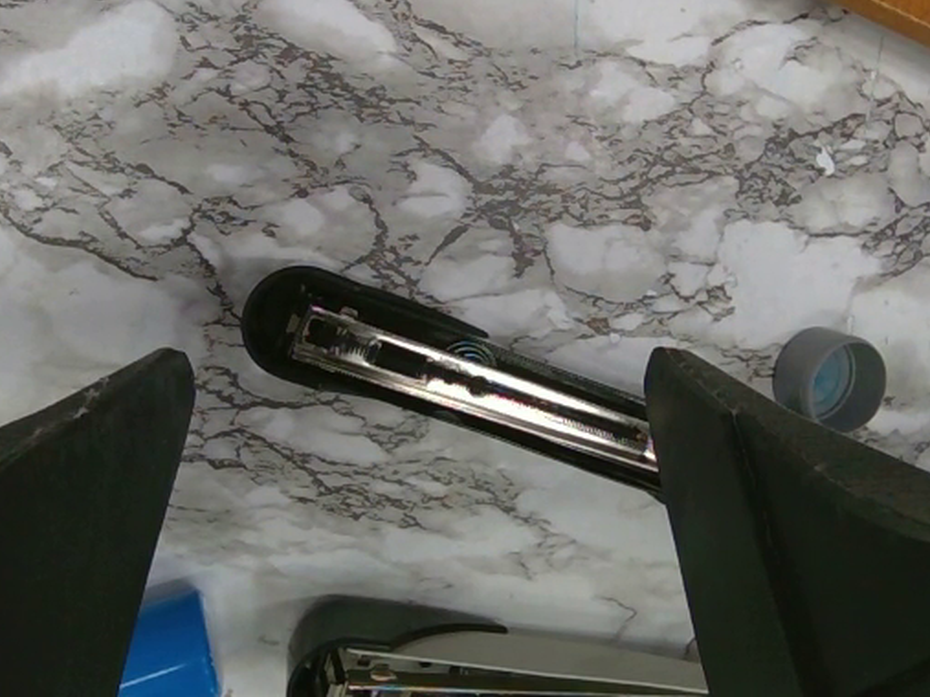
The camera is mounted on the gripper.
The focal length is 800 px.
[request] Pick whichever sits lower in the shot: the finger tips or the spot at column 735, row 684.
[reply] The spot at column 735, row 684.
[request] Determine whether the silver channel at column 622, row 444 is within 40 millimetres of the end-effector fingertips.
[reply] No.
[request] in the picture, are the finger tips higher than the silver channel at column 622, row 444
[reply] Yes.
